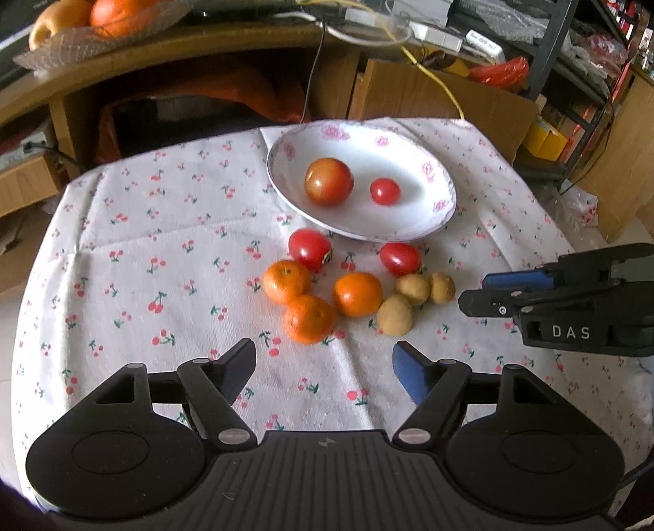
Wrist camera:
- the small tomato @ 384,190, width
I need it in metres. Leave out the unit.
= 0.03
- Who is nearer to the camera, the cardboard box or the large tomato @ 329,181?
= large tomato
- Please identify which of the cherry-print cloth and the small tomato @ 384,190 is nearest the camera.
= cherry-print cloth
